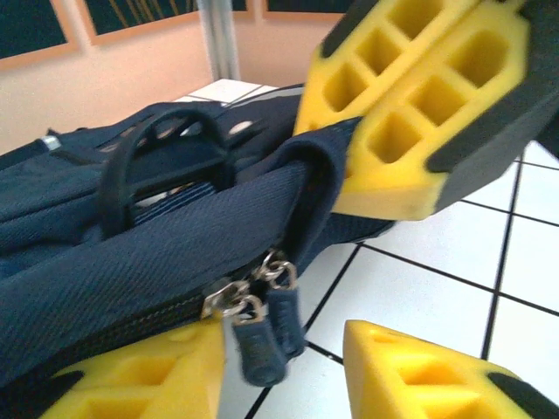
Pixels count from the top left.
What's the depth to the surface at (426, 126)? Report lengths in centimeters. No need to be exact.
The camera is 8cm from the surface at (426, 126).
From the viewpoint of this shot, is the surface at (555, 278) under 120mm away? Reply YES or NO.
NO
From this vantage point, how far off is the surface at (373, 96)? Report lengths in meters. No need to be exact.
I'd estimate 0.09m.
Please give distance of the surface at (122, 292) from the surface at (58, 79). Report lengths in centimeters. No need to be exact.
They're about 51cm apart.
